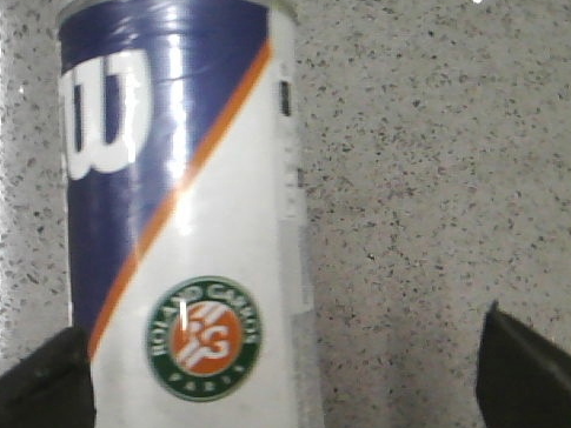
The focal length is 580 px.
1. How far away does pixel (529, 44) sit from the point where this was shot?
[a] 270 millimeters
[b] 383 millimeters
a
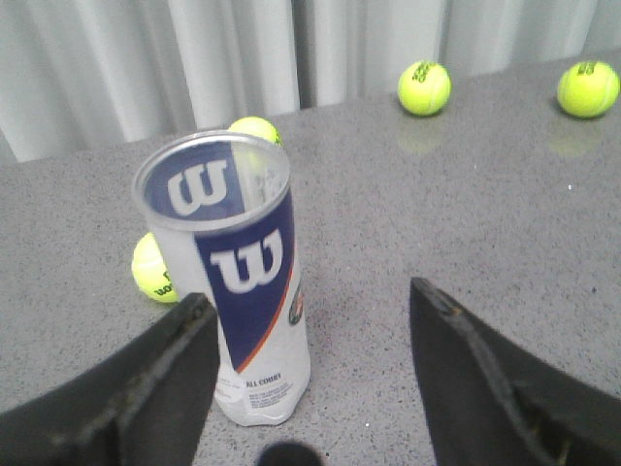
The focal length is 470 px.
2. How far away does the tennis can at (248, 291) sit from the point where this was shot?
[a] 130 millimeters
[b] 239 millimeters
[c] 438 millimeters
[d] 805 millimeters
b
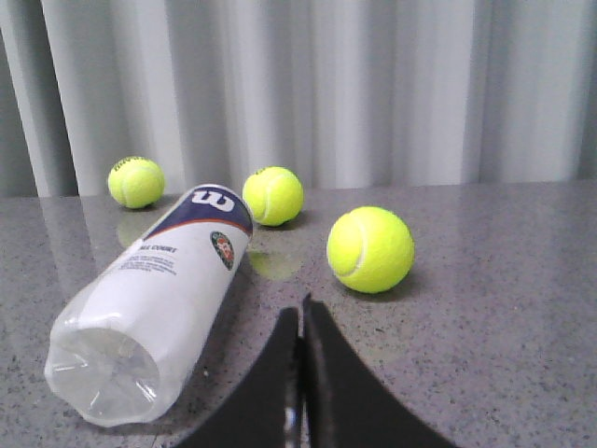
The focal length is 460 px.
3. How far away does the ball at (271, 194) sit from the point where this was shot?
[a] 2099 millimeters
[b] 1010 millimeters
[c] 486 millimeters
c
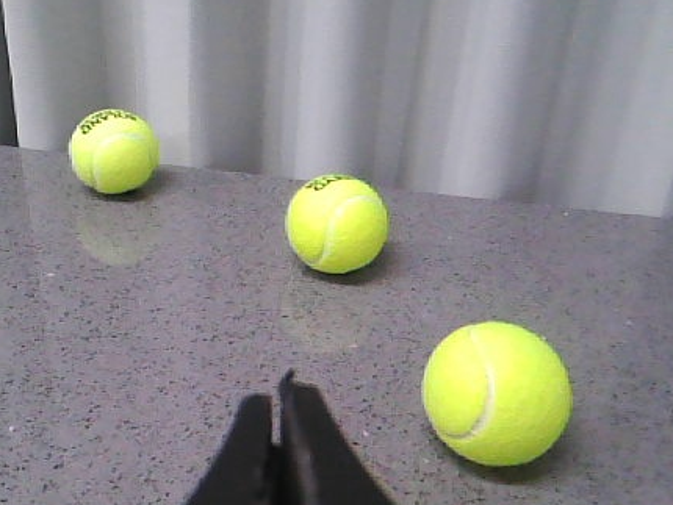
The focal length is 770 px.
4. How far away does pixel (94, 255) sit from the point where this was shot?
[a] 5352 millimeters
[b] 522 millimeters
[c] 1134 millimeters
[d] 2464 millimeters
b
